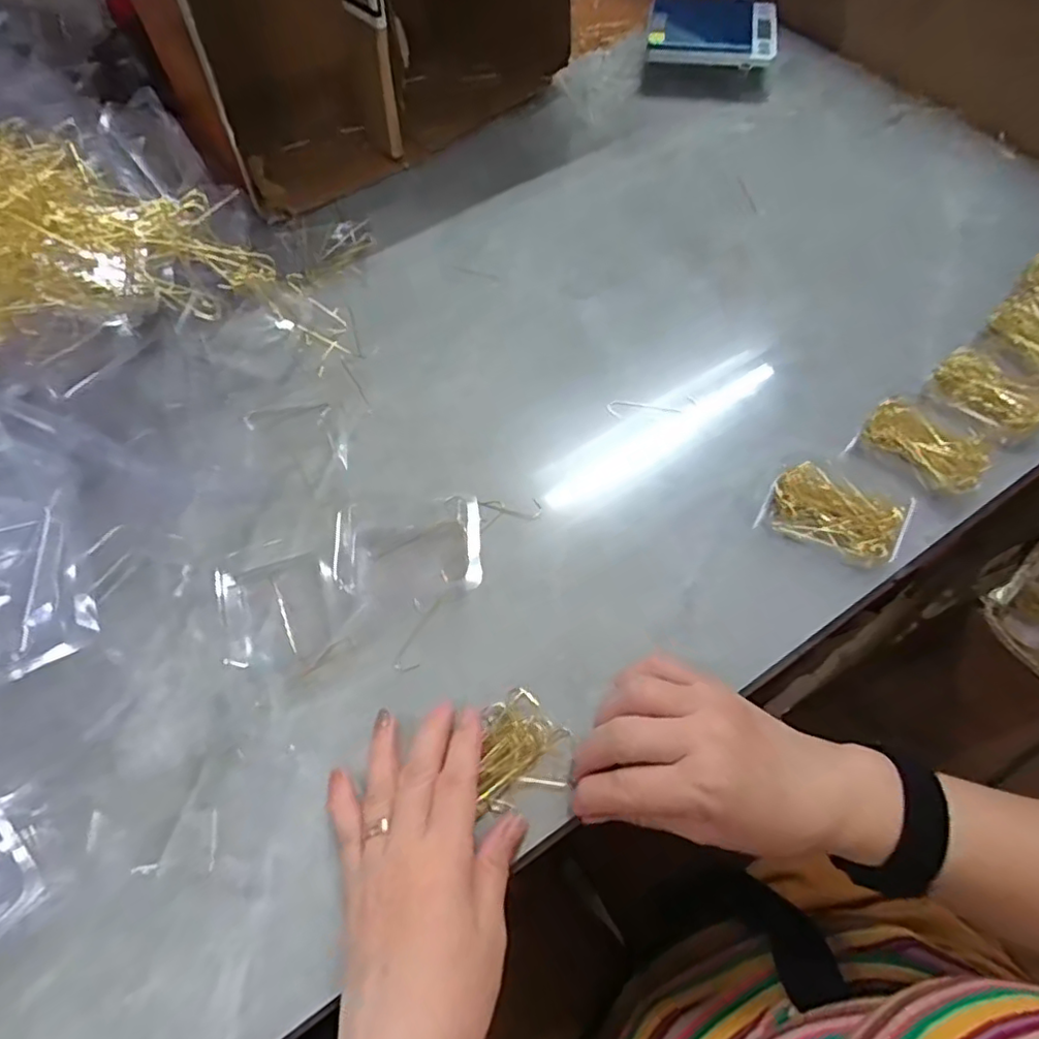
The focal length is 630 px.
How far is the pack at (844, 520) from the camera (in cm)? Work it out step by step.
Edges: (771, 485), (901, 541)
Physical size ≈ 8.8 cm
Size in the image = √((901 - 771)² + (541 - 485)²) = 142 px
Distance = focal length · physical size / size in the image = 630 · 8.8 / 142 = 39.0 cm
